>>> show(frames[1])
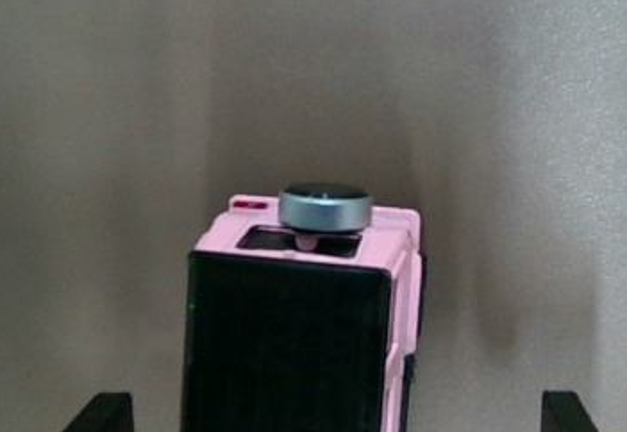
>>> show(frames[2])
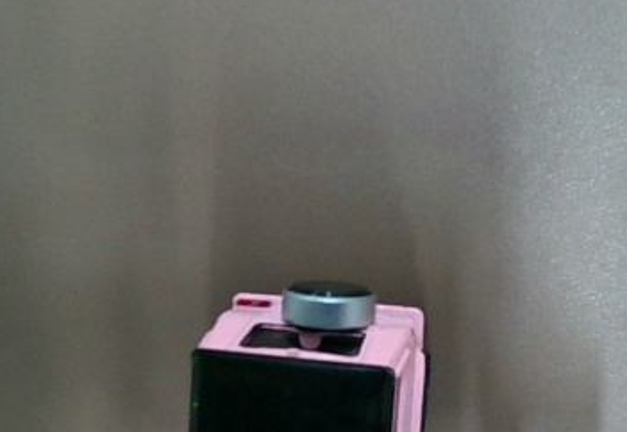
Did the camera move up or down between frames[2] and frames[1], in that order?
Down.
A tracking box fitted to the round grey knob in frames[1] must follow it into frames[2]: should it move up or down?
Down.
